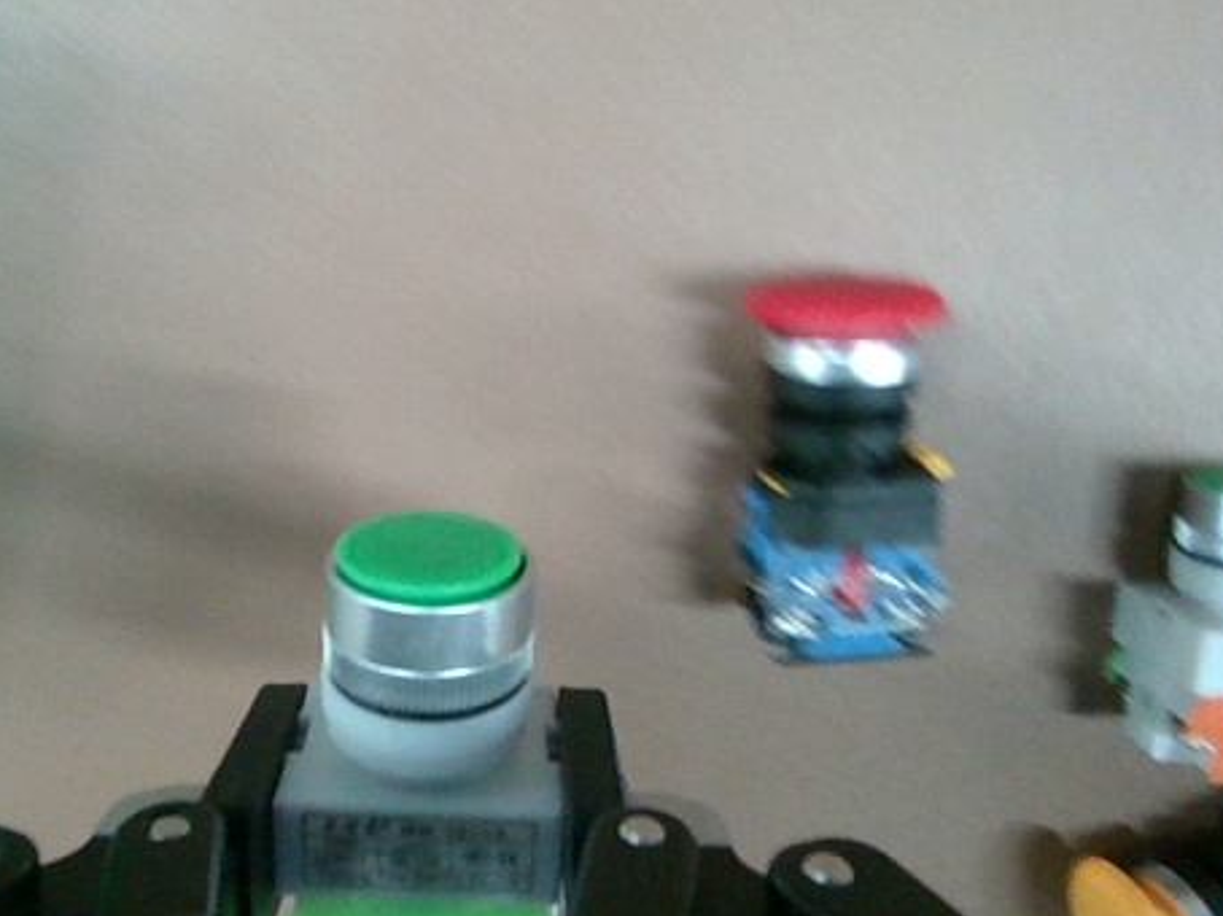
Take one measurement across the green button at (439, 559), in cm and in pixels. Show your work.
Real span ~ 2.4 cm
Edge pixels: (335, 559), (523, 559)
Span in pixels = 523 - 335 = 188 px
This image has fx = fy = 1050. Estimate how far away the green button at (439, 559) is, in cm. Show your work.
Distance = focal length * real span / span in pixels = 1050 * 2.4 / 188 = 13.4 cm
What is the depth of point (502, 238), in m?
0.220
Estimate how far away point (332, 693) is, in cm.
13.4
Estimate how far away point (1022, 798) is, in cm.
24.8
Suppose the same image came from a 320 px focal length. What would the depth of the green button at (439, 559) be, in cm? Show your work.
Distance = focal length * real span / span in pixels = 320 * 2.4 / 188 = 4.1 cm
